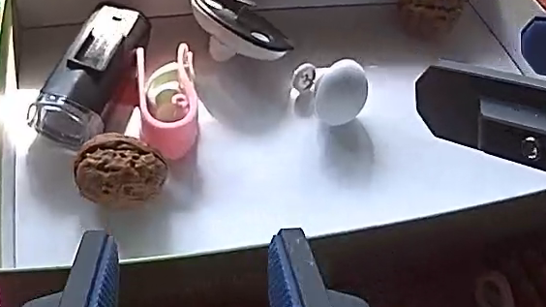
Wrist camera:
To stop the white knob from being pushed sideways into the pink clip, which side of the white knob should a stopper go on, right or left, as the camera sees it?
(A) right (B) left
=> B
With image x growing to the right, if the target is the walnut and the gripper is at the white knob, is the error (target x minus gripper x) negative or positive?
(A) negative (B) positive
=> A
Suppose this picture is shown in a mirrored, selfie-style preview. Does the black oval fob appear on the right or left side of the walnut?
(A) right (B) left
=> B
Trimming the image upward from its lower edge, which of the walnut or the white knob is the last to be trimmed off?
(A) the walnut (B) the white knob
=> B
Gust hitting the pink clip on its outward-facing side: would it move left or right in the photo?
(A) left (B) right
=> B
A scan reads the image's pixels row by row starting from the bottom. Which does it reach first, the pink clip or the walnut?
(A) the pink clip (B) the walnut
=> B
